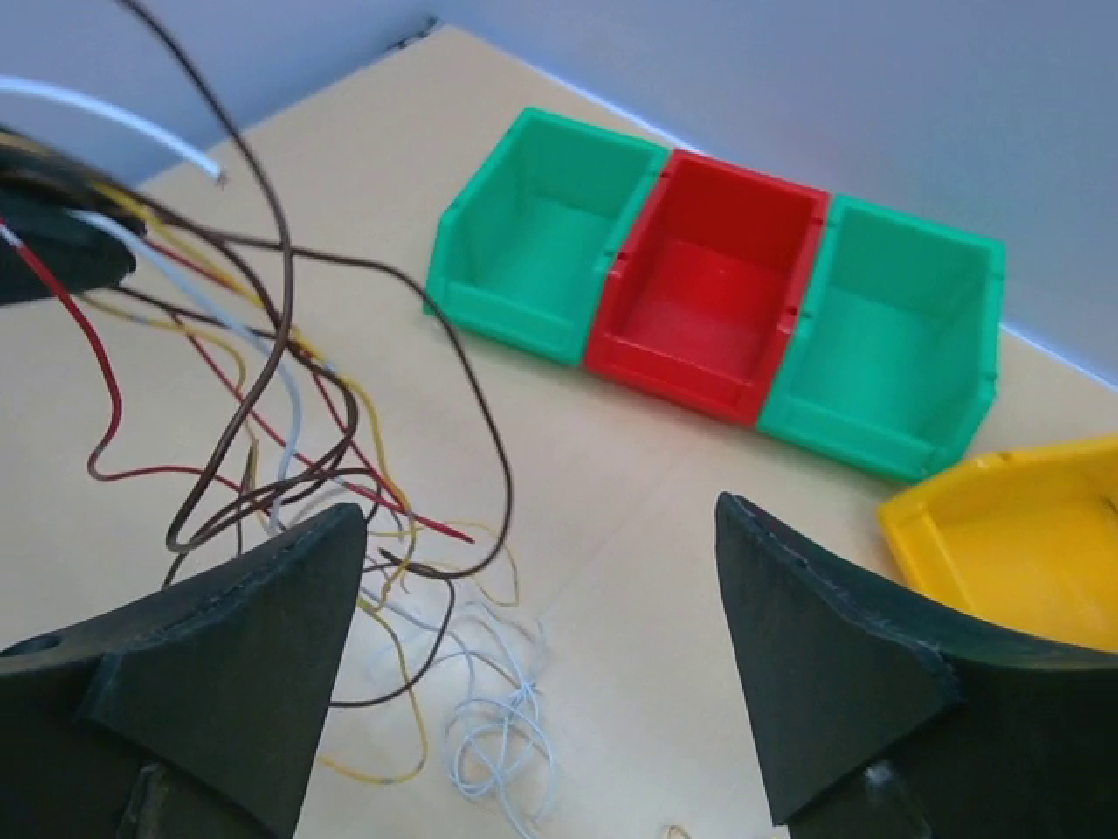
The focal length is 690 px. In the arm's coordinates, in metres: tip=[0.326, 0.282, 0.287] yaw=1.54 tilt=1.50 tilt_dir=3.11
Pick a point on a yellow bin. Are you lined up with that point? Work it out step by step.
Yellow bin: at (1007, 537)
Spot straight below the gripper: (533, 751)
Error right in the image ≈ 0.296 m
Error up in the image ≈ 0.123 m
Image right, in the arm's axes = (cos(yaw), sin(yaw)) = (cos(1.54), sin(1.54)) = (0.031, 1.000)
Image up, in the arm's axes = (-sin(yaw), cos(yaw)) = (-1.000, 0.031)
Move = error right × image right + error up × image up = 0.296 × (0.031, 1.000) + 0.123 × (-1.000, 0.031) = (-0.114, 0.300) m
Goal = tip + move = (0.326, 0.282) + (-0.114, 0.300) = (0.212, 0.582) m
Distance to move = √((-0.114)² + 0.300²) = 0.321 m
Lined up (within 0.02 m)? 0.321 ≥ 0.02, so no
